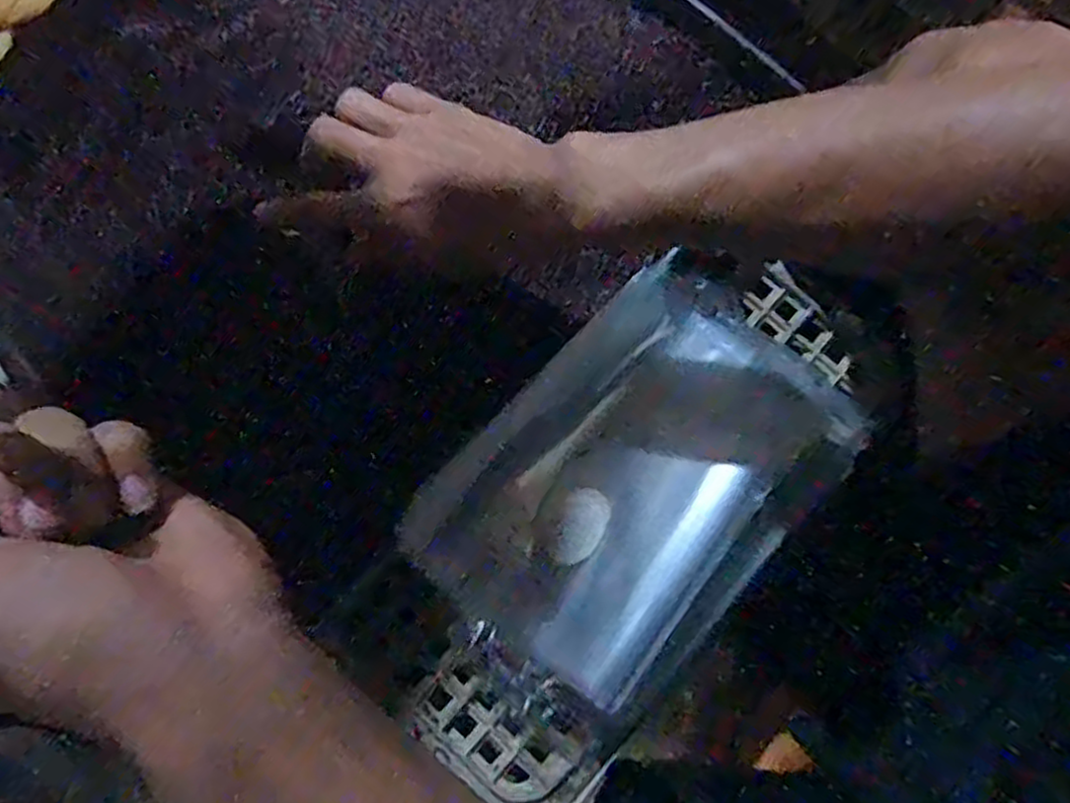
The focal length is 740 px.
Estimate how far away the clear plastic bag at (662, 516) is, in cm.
42.9
